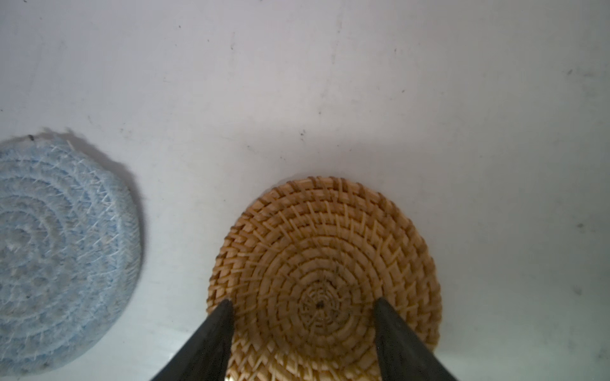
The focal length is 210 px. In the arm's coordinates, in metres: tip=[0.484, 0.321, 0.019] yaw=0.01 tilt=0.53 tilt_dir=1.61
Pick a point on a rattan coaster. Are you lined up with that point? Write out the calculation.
Rattan coaster: at (324, 230)
Where the gripper would land: (304, 310)
Offset right in the image: about 0.009 m
Offset up in the image: about 0.033 m
Image right, in the arm's axes = (cos(yaw), sin(yaw)) = (cos(0.01), sin(0.01)) = (1.000, 0.010)
Image up, in the arm's axes = (-sin(yaw), cos(yaw)) = (-0.010, 1.000)
Move = offset right * image right + offset up * image up = 0.009 * (1.000, 0.010) + 0.033 * (-0.010, 1.000) = (0.009, 0.033) m
New position = tip + move = (0.484, 0.321) + (0.009, 0.033) = (0.493, 0.354) m
Length of the move = sqrt(0.009^2 + 0.033^2) = 0.034 m
Lined up (within 0.02 m)? 0.034 >= 0.02, so no
